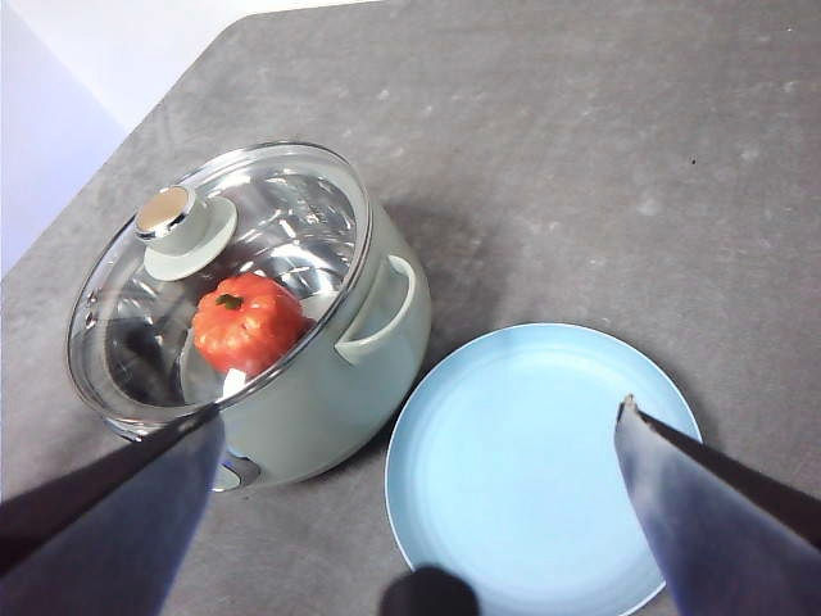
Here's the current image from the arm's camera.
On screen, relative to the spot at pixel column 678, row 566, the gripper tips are higher.
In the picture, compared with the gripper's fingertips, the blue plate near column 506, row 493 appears lower.
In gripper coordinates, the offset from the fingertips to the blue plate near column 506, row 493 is 5.6 centimetres right, 17.7 centimetres down and 19.1 centimetres forward.
